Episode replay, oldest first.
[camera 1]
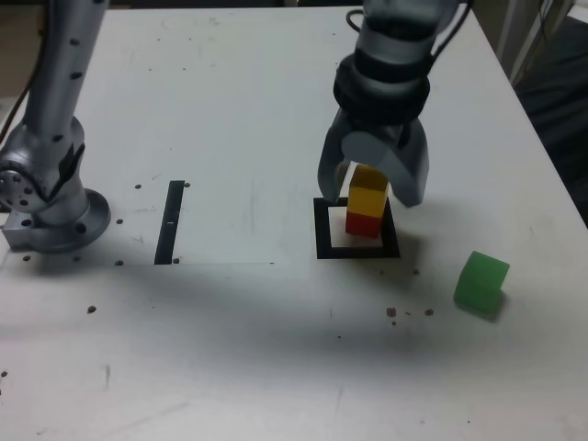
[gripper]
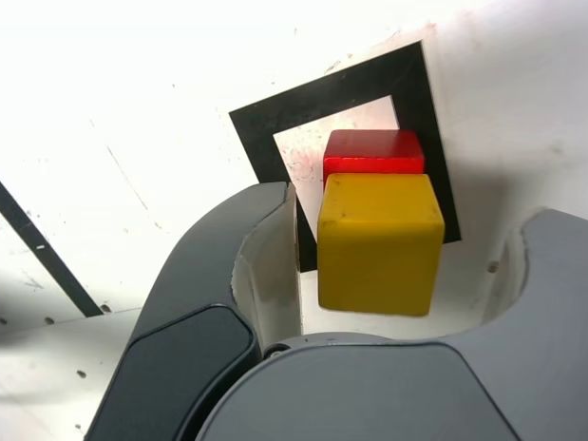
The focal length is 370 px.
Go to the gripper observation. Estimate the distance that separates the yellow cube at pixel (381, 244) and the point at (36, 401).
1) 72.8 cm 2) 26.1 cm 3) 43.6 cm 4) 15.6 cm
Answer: 3) 43.6 cm
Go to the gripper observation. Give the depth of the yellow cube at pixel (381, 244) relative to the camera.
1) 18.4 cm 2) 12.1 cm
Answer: 2) 12.1 cm
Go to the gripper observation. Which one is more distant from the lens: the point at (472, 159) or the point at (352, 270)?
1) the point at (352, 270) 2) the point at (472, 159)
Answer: 2) the point at (472, 159)
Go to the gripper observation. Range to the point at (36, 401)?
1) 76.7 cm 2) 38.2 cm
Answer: 2) 38.2 cm
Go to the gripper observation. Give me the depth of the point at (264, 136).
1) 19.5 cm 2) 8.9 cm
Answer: 1) 19.5 cm
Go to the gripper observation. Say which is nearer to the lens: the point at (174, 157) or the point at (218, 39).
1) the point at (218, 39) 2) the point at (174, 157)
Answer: 1) the point at (218, 39)
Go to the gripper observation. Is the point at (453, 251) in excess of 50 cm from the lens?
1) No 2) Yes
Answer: 1) No
